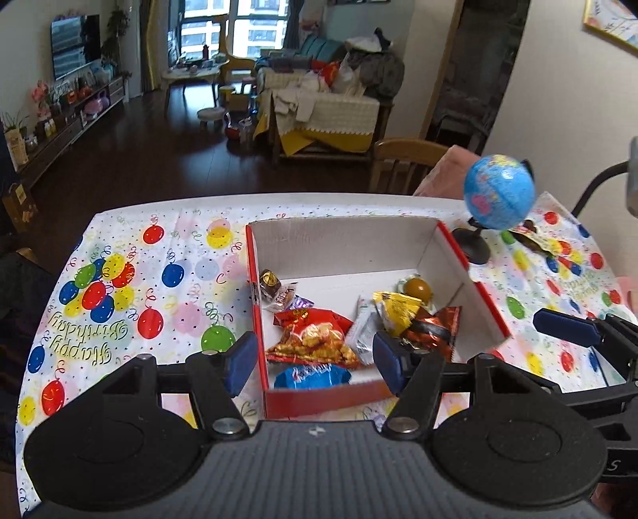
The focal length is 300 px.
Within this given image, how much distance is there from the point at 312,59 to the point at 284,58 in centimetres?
25.8

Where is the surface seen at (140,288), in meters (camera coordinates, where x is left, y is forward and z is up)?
(0.255, 0.382, -0.032)

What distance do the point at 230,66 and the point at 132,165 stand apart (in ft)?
8.14

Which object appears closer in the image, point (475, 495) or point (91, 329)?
point (475, 495)

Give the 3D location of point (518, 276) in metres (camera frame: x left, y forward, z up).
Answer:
(-0.406, 0.499, -0.020)

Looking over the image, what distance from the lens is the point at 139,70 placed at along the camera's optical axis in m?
2.98

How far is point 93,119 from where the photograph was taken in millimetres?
2289

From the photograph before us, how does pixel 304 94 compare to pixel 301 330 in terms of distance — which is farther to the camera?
pixel 304 94

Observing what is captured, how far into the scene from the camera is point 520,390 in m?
0.07

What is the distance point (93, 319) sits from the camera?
0.33 m

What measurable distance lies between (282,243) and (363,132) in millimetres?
1755

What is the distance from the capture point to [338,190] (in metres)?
1.93

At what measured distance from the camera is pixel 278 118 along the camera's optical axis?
170.4cm

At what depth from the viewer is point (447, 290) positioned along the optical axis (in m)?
0.40

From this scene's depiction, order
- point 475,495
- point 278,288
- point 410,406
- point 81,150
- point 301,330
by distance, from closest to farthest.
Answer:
point 475,495 < point 410,406 < point 301,330 < point 278,288 < point 81,150

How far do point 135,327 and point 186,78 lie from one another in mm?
3110

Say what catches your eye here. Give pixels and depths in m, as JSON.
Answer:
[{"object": "yellow packet", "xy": [395, 309], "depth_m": 0.335}, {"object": "blue packet", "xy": [313, 377], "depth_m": 0.280}, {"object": "wooden chair", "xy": [403, 159], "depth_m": 0.857}, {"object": "balloon-print tablecloth", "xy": [160, 279], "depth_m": 0.398}, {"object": "round brown candy", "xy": [419, 288], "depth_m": 0.414}, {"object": "silver sachet", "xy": [363, 331], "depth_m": 0.339}]

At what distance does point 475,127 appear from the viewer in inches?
108.74
